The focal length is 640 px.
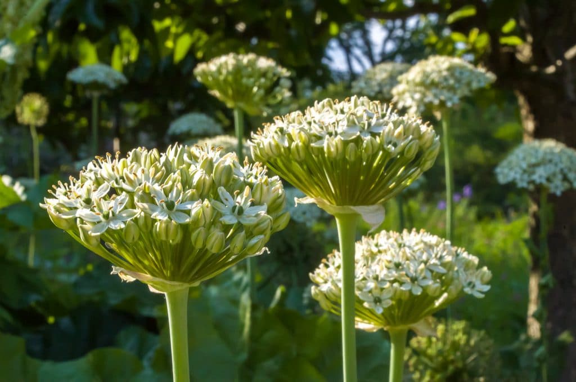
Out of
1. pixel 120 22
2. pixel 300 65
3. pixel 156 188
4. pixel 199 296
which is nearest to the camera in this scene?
pixel 156 188

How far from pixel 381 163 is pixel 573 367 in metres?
2.54

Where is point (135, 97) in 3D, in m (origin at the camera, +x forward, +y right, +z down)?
(4.68, -1.11, -0.68)

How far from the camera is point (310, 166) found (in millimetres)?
875

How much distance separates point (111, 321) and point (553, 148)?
5.33 ft

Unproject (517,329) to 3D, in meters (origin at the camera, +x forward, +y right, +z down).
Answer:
(3.36, 1.21, 0.73)

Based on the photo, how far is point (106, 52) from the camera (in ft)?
11.1

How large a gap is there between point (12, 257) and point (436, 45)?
2.37 meters

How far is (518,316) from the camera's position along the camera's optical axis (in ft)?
10.5

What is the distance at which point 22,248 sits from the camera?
12.8ft

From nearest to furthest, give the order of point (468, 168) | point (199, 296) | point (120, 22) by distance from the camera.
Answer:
point (199, 296), point (120, 22), point (468, 168)

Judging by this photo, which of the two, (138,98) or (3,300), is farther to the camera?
(138,98)

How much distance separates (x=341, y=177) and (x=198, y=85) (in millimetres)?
3848

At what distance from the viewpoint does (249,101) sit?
1922mm

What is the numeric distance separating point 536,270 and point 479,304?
6.92ft

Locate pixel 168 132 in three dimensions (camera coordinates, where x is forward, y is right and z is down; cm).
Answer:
(425, -79, -39)

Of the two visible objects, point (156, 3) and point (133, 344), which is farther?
point (156, 3)

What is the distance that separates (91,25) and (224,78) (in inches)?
42.8

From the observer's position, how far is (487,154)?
11.4 meters

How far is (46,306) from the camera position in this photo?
2393mm

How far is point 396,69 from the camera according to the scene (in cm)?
253

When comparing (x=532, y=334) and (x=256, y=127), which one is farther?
(x=256, y=127)

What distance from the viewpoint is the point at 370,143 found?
818mm
